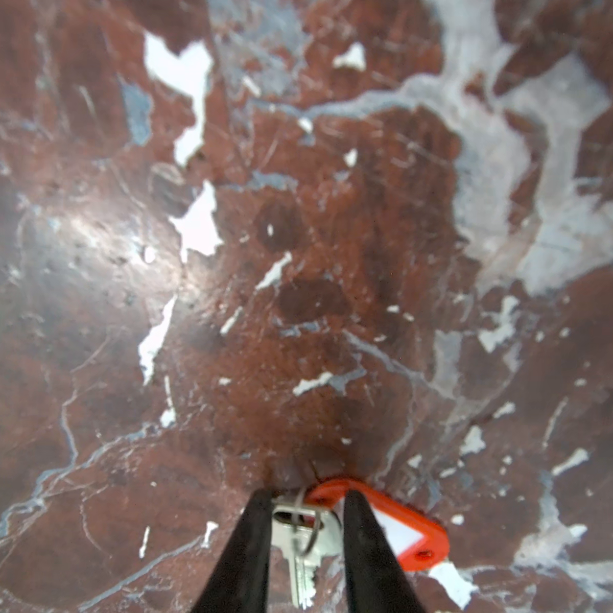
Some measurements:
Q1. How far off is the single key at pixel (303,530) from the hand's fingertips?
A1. 1.0 cm

